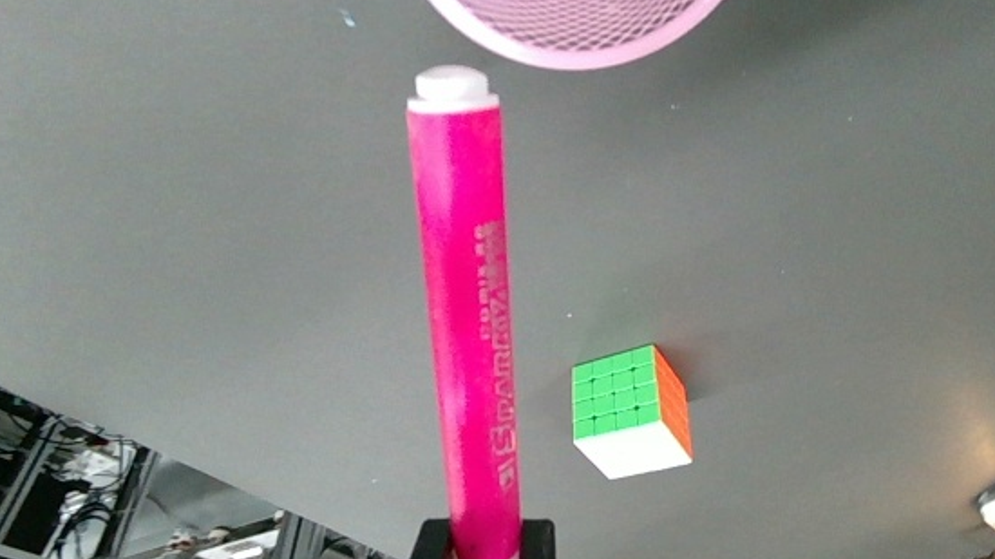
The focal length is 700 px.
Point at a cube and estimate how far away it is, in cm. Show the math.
Location: (630, 407)
Opposite edges: (618, 354), (640, 473)
Size in the image = sqrt((640 - 618)**2 + (473 - 354)**2) = 121 px
Physical size ~ 8.1 cm
Distance = focal length * physical size / size in the image = 700 * 8.1 / 121 = 46.9 cm
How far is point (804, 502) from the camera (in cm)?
64.3
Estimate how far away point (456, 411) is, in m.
0.13
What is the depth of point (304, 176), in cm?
35.7
